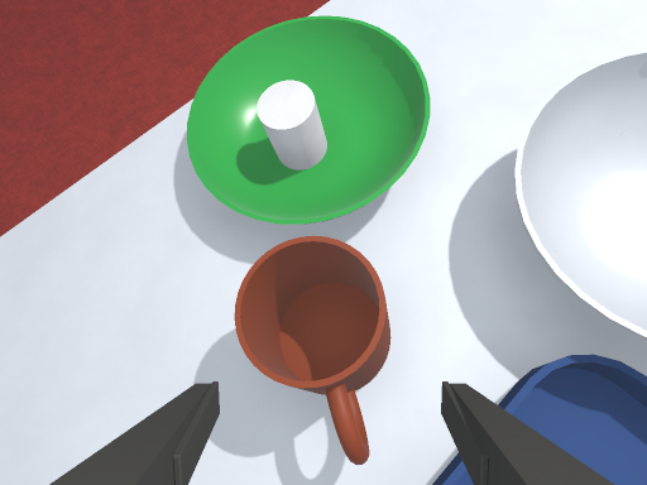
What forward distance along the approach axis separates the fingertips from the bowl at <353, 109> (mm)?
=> approx. 234 millimeters
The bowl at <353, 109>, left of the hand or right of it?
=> right
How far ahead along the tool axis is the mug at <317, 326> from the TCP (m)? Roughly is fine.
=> approx. 0.16 meters
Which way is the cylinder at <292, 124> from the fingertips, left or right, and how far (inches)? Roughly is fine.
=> 1 inch left
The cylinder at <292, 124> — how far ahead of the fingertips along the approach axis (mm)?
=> approx. 172 millimeters
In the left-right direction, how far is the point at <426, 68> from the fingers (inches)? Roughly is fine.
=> 3 inches right
